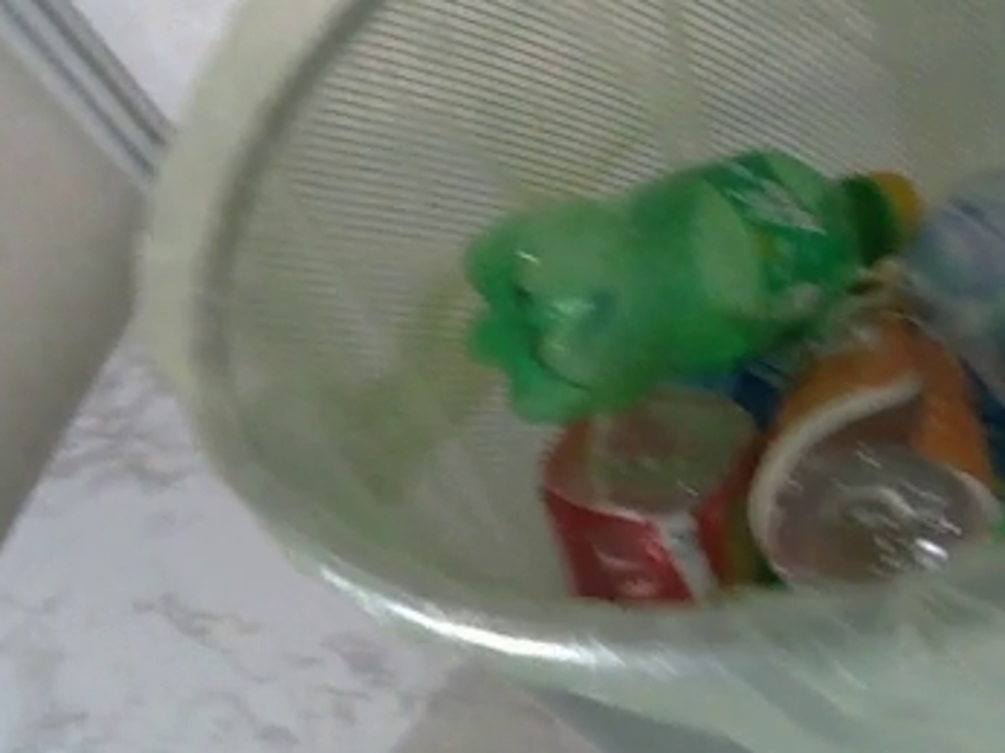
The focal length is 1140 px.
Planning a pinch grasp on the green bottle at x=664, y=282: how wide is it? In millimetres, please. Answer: It measures about 57 millimetres.
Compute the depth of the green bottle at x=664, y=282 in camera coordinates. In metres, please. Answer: 0.32 metres or so.
